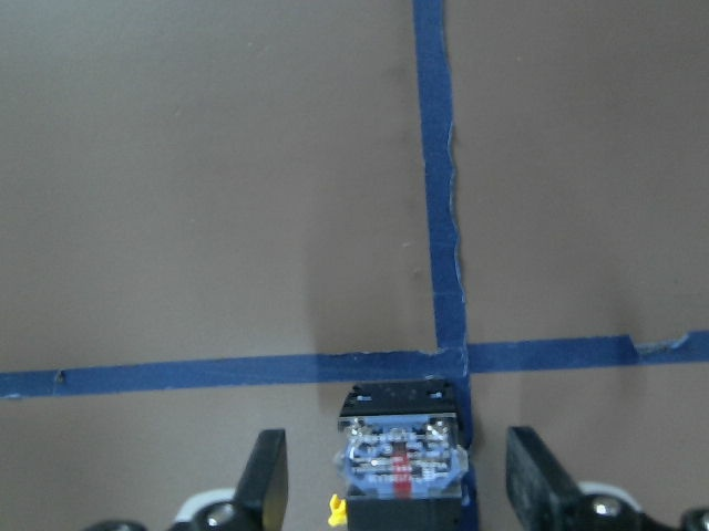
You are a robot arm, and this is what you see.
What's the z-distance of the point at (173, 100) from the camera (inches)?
That's 6.5 inches.
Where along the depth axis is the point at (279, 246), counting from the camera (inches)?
The point at (279, 246) sits about 6.6 inches away.
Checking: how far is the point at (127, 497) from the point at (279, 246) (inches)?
It's about 4.3 inches.
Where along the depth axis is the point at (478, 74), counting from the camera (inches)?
The point at (478, 74) sits about 6.0 inches away.
